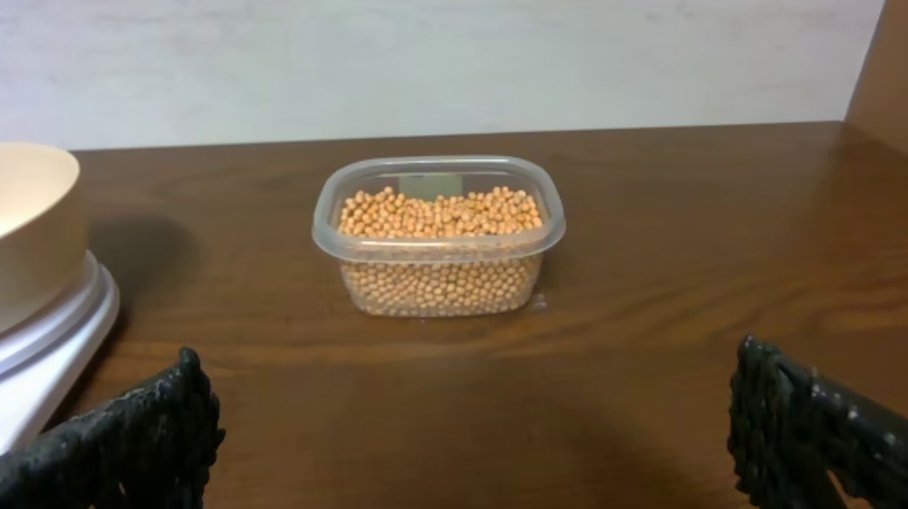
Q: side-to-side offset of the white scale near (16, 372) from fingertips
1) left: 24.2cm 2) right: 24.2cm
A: 1
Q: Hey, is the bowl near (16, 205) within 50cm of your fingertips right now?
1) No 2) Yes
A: 2
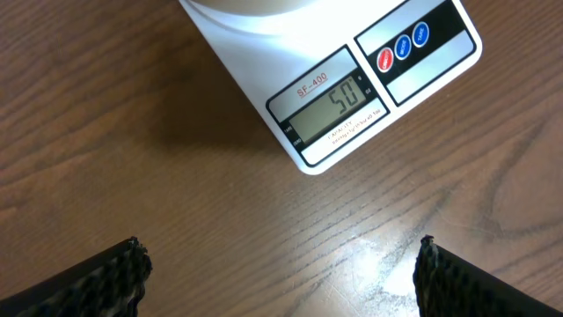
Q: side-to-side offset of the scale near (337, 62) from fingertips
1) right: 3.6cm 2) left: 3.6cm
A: 1
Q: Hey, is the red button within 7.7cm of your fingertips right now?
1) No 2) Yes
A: 1
